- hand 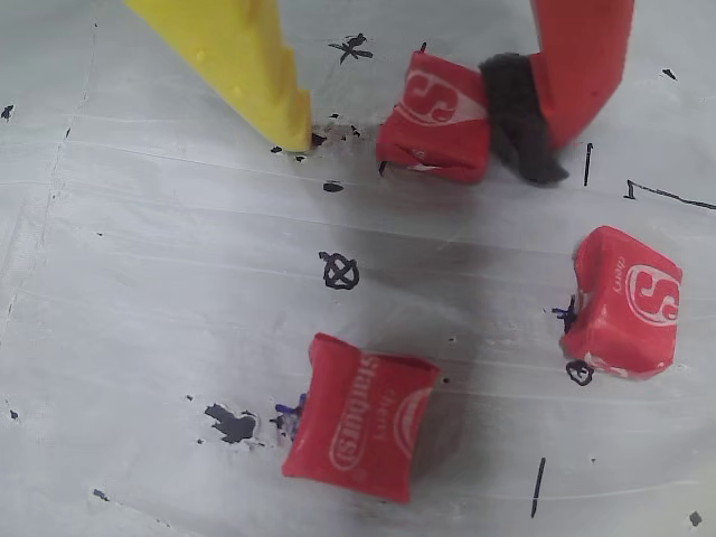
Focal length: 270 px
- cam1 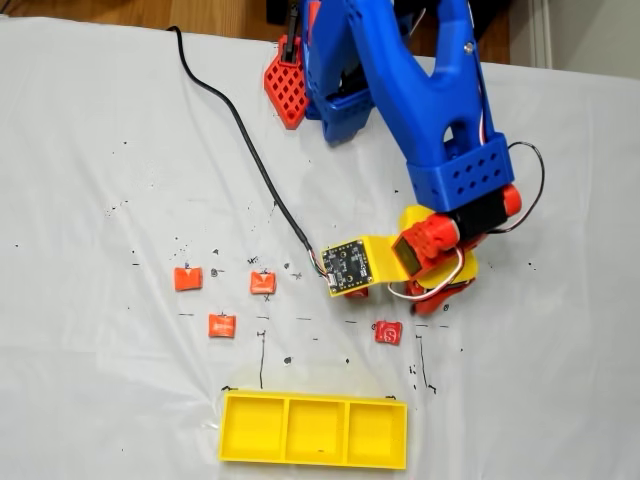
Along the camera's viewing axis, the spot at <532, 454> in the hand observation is 9.6 centimetres out.
